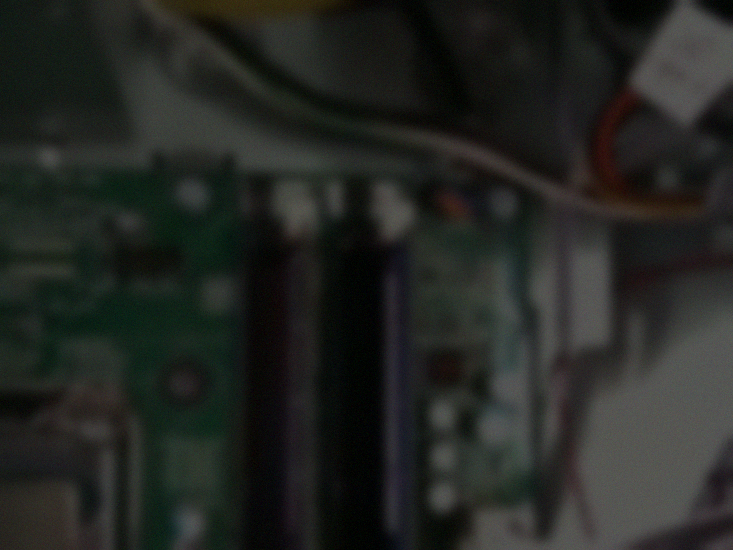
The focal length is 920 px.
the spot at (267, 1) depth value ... 19.2 cm
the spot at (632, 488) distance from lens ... 23.4 cm
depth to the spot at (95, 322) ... 20.5 cm
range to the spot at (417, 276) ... 21.9 cm
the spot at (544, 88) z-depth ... 23.9 cm
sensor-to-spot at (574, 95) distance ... 23.7 cm
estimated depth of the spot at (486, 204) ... 22.0 cm
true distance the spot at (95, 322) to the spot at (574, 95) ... 12.9 cm
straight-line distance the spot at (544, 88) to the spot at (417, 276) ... 6.0 cm
